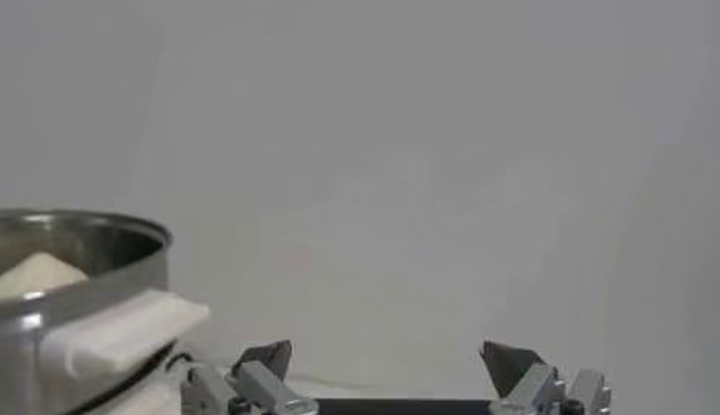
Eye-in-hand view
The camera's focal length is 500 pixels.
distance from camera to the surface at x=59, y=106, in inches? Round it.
about 26 in
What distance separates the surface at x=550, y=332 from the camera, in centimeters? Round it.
about 52 cm
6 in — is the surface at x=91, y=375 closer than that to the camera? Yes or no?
no
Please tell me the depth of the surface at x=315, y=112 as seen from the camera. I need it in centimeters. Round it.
about 56 cm
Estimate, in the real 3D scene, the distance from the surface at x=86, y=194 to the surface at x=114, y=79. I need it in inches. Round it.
about 6 in
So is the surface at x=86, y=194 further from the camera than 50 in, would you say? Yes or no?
no
